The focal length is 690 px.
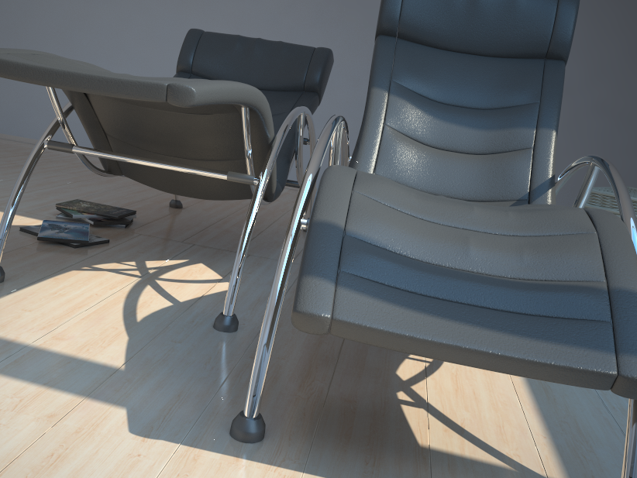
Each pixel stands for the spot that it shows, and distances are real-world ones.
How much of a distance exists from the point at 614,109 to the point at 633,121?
151 mm

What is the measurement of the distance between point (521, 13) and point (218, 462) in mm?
2032

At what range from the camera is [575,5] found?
2560 mm

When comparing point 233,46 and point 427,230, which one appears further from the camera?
point 233,46

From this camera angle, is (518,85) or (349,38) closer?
(518,85)

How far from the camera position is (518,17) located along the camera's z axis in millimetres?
2587

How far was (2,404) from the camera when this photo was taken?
139 cm

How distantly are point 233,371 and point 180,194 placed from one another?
1.11 meters

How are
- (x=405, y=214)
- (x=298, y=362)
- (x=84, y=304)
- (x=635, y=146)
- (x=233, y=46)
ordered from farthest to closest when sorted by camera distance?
1. (x=635, y=146)
2. (x=233, y=46)
3. (x=84, y=304)
4. (x=298, y=362)
5. (x=405, y=214)

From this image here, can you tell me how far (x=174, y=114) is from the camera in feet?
7.21

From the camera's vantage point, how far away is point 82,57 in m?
5.30

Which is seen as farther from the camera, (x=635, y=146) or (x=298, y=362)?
(x=635, y=146)

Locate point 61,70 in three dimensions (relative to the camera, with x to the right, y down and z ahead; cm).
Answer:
(-61, -40, 161)

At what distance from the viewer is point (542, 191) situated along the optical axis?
2.30 metres

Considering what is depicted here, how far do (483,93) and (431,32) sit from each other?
1.05 feet

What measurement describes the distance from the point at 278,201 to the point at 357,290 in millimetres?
3375

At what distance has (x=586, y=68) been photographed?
4.83 meters

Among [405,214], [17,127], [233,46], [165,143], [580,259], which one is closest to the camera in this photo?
[580,259]

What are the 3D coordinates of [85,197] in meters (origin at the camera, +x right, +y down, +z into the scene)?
(-1.25, -0.22, 3.65)

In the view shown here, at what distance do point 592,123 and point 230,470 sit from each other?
14.2 ft

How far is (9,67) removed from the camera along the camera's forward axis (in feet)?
5.34

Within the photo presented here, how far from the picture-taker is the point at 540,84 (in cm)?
252

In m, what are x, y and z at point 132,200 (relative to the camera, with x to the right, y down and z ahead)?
(-1.03, -0.22, 3.80)
